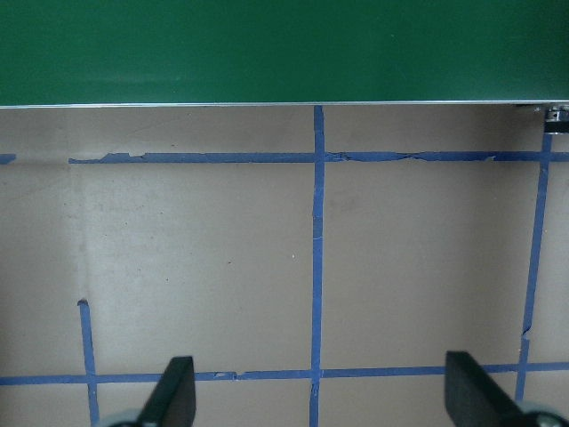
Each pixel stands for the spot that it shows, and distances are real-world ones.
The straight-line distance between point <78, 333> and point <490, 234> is forty-six centimetres.
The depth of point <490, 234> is forty-four centimetres.
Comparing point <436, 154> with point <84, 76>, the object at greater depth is point <436, 154>.
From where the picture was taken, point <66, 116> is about forty centimetres away.
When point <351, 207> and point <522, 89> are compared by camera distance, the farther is point <351, 207>.
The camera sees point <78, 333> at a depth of forty-four centimetres.
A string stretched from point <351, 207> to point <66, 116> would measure thirty centimetres.
